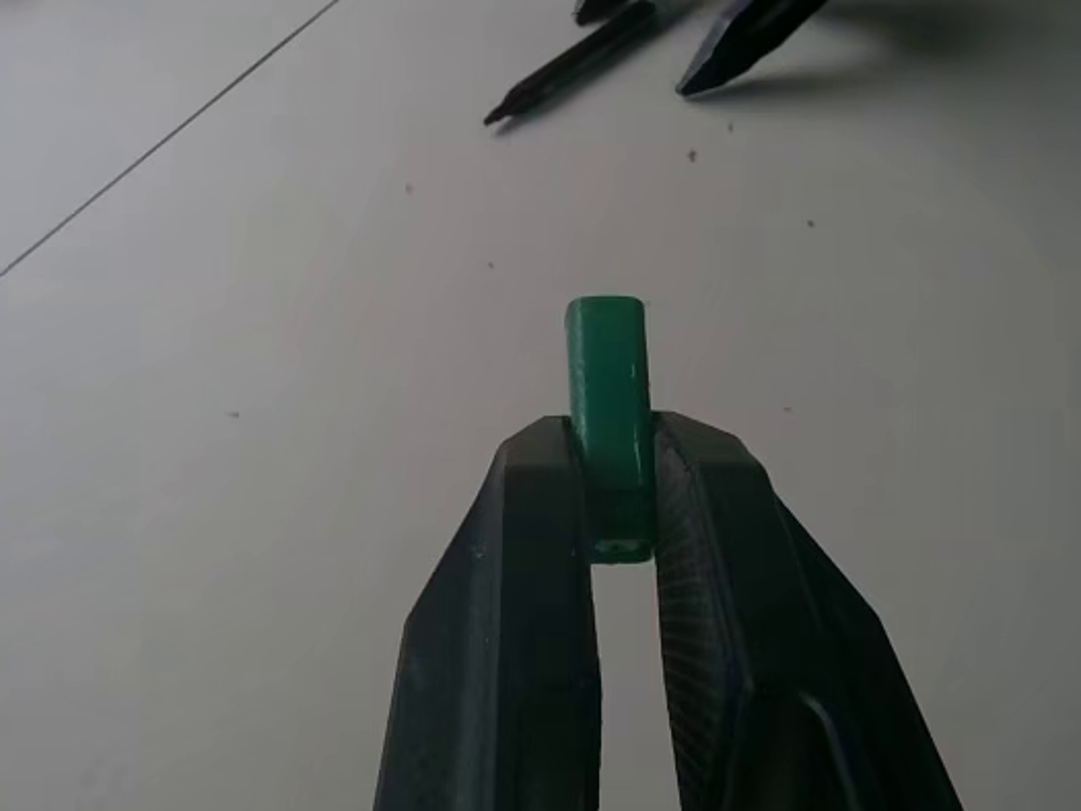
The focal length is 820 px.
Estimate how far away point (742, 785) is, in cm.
6.2
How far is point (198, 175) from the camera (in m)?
0.272
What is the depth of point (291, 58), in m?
0.313
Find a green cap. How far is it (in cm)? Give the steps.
Pixel: (604, 418)
Edge pixels: (603, 298), (620, 563)
Span in the image = sqrt((620 - 603)^2 + (563 - 298)^2) = 266 px
Physical span: about 3.3 cm
Distance = focal length * physical span / span in the image = 820 * 3.3 / 266 = 10.2 cm
